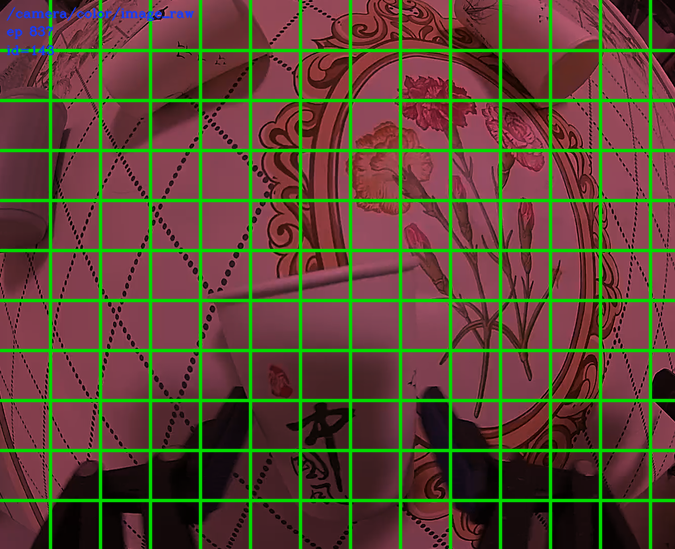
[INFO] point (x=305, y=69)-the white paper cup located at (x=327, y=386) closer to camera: The white paper cup located at (x=327, y=386).
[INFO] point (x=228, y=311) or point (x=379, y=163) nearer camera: Point (x=228, y=311).
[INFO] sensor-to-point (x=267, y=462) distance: 13.6 centimeters.
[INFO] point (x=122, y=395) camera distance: 14.0 centimeters.
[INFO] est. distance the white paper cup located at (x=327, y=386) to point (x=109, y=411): 15.7 centimeters.
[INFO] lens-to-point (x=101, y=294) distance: 14.7 centimeters.
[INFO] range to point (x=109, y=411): 13.9 centimeters.
